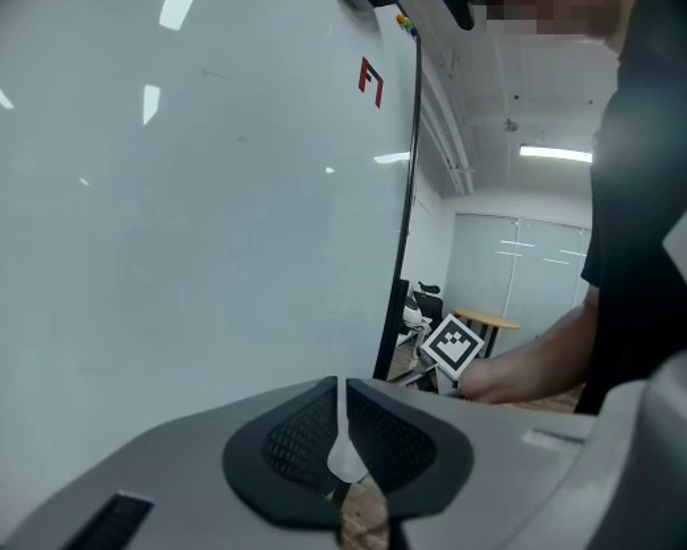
Please compare the surface at (203, 354) and the surface at (365, 325) and say which is nearer to the camera. Answer in a sentence.
Answer:
That would be the surface at (203, 354).
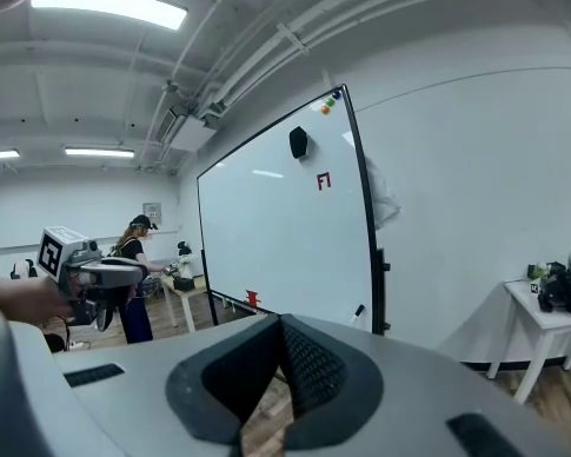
Please compare the surface at (181, 116) and the surface at (236, 278) and say which is nearer to the camera. Answer in a sentence.
Answer:
That would be the surface at (236, 278).
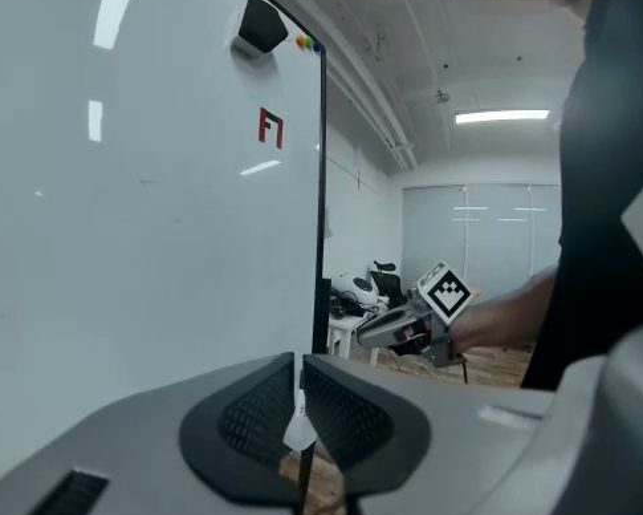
Please compare the surface at (210, 112) and the surface at (454, 248) and say which is nearer to the camera. Answer in a sentence.
Answer:
That would be the surface at (210, 112).
